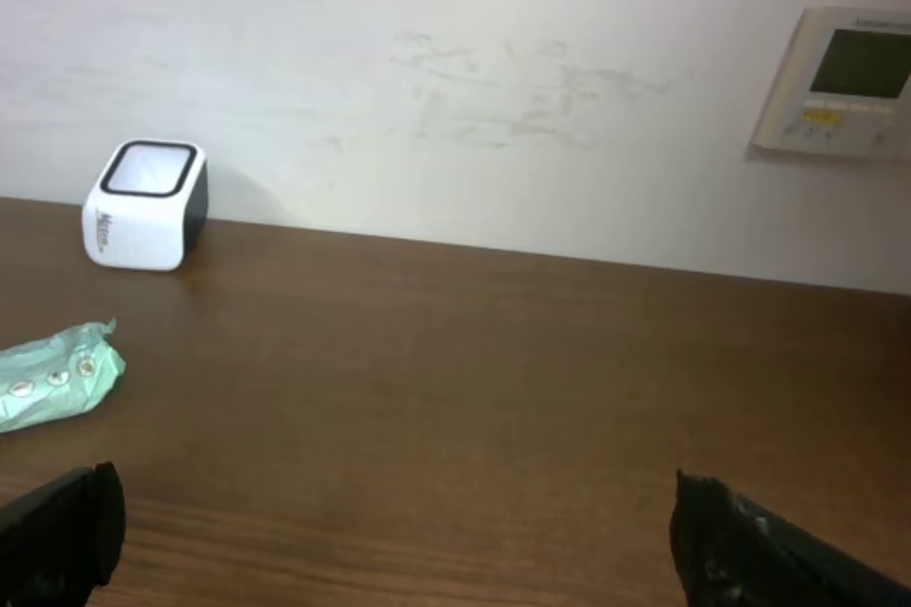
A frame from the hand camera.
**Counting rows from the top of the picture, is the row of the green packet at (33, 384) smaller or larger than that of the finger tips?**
smaller

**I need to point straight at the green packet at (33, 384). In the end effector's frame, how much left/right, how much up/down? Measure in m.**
left: 0.204 m; down: 0.107 m

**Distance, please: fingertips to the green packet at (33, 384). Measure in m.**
around 0.304 m

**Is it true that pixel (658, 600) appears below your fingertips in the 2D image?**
yes

